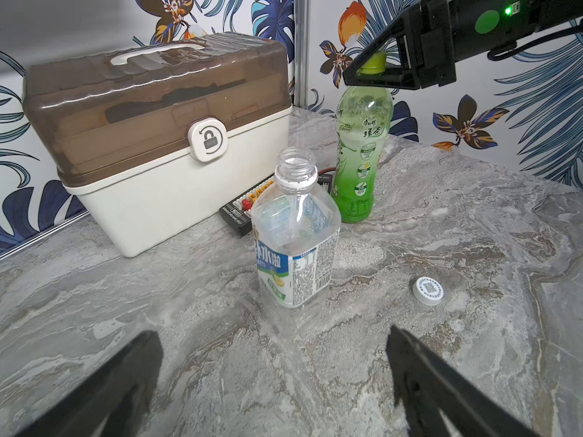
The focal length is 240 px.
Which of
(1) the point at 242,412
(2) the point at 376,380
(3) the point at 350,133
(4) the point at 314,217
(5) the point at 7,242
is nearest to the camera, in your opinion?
(4) the point at 314,217

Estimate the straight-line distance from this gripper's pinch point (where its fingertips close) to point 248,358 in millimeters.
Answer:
194

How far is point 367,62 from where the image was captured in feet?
0.858

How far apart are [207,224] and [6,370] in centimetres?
26.1

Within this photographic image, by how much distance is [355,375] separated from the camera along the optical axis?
0.840ft

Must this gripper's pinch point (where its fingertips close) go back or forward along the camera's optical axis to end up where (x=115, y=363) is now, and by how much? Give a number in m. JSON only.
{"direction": "back", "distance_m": 0.023}

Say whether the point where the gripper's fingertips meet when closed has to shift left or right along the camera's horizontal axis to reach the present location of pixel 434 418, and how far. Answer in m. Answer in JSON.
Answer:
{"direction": "right", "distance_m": 0.049}

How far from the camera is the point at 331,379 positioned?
25.3 centimetres

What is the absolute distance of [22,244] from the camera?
35.7cm

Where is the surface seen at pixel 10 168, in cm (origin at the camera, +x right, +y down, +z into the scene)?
(-42.0, -6.9, 33.4)

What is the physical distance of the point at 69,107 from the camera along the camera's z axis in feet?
0.704

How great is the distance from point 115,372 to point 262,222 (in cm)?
13.0

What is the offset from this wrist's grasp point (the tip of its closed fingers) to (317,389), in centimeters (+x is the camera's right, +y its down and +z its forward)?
(3.0, 10.9, 14.9)

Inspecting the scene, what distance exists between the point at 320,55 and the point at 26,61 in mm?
643

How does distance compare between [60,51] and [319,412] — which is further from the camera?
[60,51]

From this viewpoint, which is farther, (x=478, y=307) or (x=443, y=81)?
(x=478, y=307)

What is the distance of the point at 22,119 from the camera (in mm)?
325

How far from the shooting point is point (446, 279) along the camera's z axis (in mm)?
334

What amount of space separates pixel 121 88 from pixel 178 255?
0.210 m

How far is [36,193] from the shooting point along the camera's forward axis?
0.368 m

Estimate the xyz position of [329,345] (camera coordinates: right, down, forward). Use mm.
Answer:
(40, 128, 274)

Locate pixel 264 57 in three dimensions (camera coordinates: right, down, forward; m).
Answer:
(-0.039, -0.211, 0.329)

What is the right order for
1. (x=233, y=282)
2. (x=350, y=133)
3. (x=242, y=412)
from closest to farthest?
1. (x=242, y=412)
2. (x=350, y=133)
3. (x=233, y=282)

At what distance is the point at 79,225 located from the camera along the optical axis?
15.26 inches

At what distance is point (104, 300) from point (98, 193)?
0.432ft

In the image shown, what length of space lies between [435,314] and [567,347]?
122mm

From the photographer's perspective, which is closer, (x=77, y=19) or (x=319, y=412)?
(x=319, y=412)
